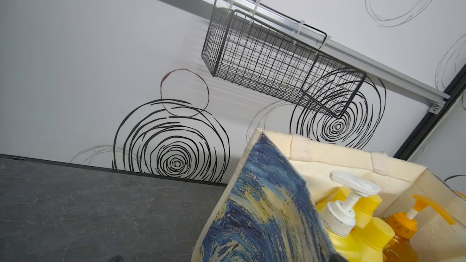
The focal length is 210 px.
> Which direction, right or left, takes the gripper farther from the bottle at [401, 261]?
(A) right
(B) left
(B) left
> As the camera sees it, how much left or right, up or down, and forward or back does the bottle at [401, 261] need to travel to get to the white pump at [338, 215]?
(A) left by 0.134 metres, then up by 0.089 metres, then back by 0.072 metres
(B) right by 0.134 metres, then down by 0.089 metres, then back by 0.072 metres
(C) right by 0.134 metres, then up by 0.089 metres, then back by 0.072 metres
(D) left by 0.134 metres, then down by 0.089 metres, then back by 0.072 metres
(A) left by 0.134 metres, then up by 0.089 metres, then back by 0.072 metres
